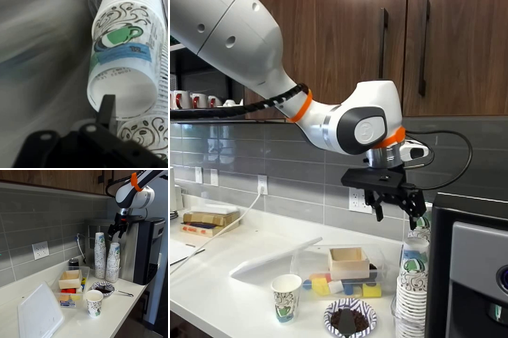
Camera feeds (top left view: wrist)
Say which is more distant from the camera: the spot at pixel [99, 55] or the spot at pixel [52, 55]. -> spot at pixel [52, 55]
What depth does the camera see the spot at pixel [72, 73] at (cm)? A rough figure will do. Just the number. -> 31
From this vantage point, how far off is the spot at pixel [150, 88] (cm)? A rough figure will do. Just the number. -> 20
